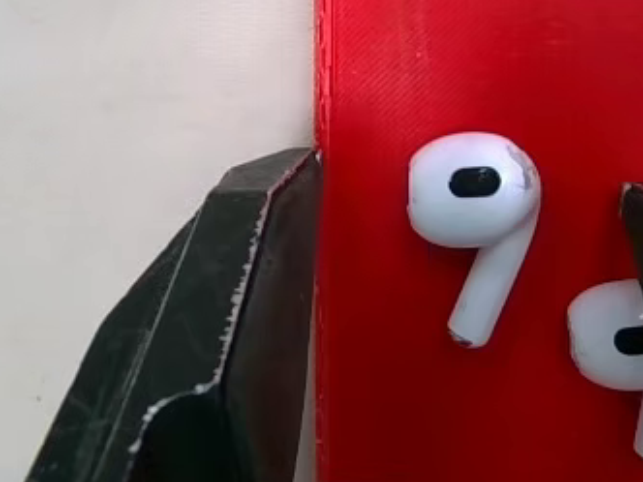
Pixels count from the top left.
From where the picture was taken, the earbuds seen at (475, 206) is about 9.3 cm away.
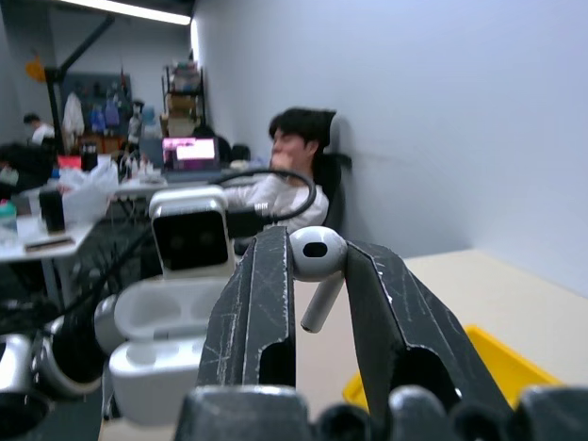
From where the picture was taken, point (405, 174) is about 106.0 cm away.
